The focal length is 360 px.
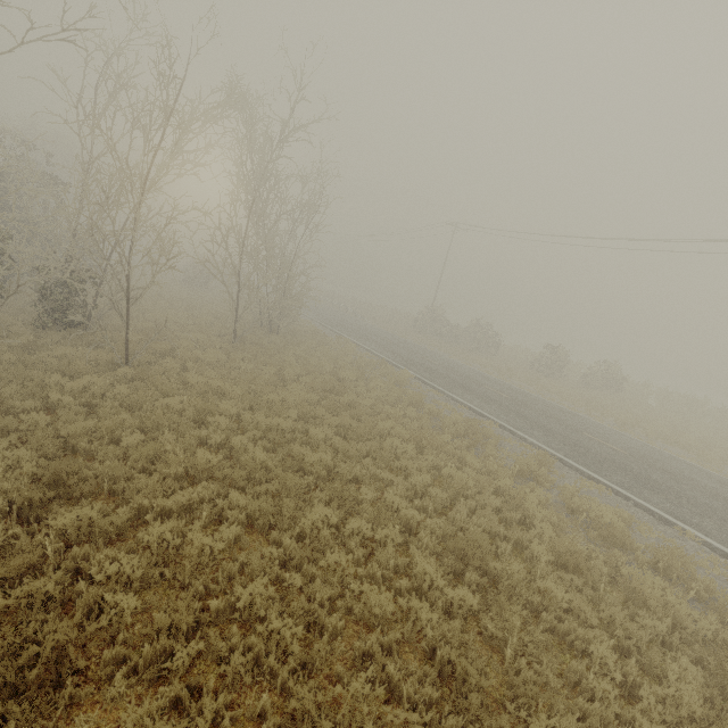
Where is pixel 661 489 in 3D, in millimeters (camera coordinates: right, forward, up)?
(9430, 11539, -3985)

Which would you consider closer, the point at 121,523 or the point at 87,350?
the point at 121,523

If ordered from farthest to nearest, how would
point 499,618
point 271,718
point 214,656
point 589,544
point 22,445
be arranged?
1. point 589,544
2. point 22,445
3. point 499,618
4. point 214,656
5. point 271,718

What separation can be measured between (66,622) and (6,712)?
72 cm

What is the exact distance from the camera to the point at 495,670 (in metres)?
4.96

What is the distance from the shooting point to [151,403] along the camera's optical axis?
1000cm

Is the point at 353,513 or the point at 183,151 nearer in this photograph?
the point at 353,513

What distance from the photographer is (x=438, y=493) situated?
8562 millimetres

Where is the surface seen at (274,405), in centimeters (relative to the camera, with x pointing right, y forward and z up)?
(-293, 1195, -136)

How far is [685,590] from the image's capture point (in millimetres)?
7371

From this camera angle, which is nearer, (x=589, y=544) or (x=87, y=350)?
(x=589, y=544)

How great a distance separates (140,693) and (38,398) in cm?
808

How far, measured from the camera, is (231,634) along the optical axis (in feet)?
15.0

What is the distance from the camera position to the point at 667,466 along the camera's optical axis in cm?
1370

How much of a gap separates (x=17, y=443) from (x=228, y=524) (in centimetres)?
456

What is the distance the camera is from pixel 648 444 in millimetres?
16641

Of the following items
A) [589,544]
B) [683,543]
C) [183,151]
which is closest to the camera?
[589,544]

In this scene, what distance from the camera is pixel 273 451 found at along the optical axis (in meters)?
9.44

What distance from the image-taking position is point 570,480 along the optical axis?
11344 millimetres

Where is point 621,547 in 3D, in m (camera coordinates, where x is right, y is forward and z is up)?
(5.92, 8.36, -4.22)

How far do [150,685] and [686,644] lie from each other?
27.3 ft

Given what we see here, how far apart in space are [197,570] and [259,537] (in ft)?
4.55

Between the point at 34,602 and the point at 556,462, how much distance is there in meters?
13.3
